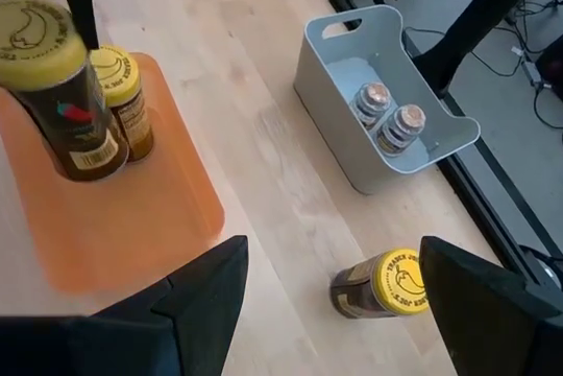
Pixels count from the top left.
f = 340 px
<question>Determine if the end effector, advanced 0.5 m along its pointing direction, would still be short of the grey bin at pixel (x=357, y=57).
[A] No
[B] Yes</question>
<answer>A</answer>
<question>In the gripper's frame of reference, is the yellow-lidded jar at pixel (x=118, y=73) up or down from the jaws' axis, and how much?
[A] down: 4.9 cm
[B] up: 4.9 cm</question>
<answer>B</answer>
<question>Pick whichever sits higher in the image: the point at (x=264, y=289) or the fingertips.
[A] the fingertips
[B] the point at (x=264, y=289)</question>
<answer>A</answer>
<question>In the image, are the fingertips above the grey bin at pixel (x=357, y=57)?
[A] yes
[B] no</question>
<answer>B</answer>
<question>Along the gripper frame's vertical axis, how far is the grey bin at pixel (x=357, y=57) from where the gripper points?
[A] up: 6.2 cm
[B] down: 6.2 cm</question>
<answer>A</answer>
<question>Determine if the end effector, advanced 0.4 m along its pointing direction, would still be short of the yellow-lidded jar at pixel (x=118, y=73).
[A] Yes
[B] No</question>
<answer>B</answer>
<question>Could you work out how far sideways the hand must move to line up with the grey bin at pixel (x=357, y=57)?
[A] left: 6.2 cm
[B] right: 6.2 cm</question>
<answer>B</answer>
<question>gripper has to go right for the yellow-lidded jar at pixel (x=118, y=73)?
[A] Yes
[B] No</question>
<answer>B</answer>
